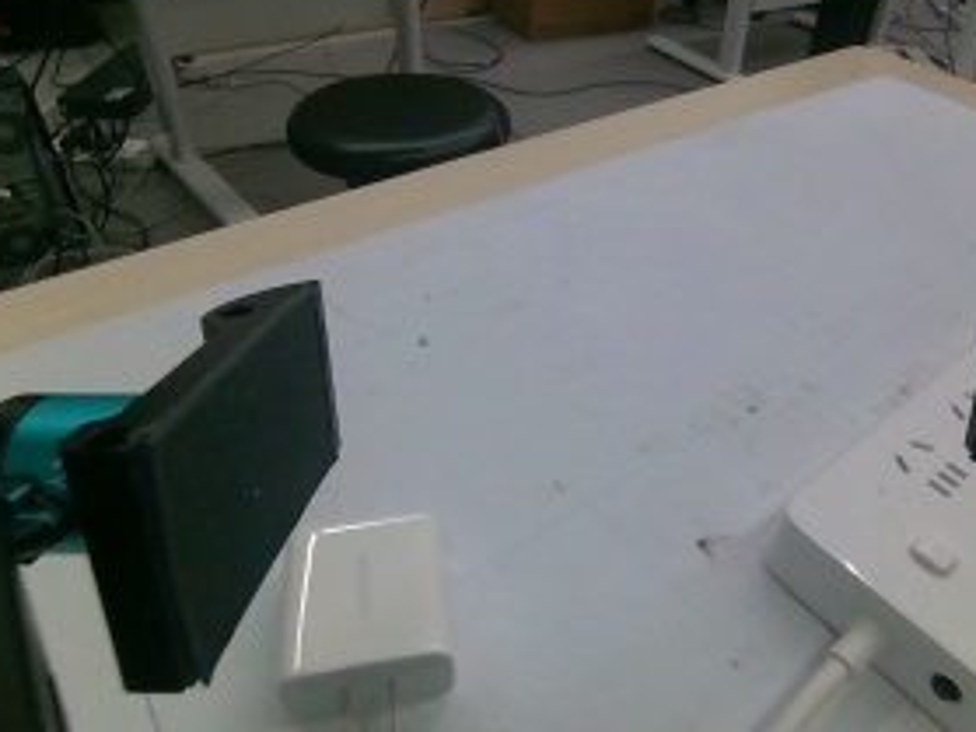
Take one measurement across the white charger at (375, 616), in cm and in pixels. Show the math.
True size ≈ 4.4 cm
Endpoints: (288, 625), (445, 609)
Size in the image = sqrt((445 - 288)^2 + (625 - 609)^2) = 158 px
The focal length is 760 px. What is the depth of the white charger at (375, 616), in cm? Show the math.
Depth = focal length * true size / size in the image = 760 * 4.4 / 158 = 21.2 cm
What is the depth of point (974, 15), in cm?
216.4
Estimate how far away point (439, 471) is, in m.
0.291
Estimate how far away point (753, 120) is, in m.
0.572
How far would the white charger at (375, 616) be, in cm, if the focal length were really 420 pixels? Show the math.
Depth = focal length * true size / size in the image = 420 * 4.4 / 158 = 11.7 cm
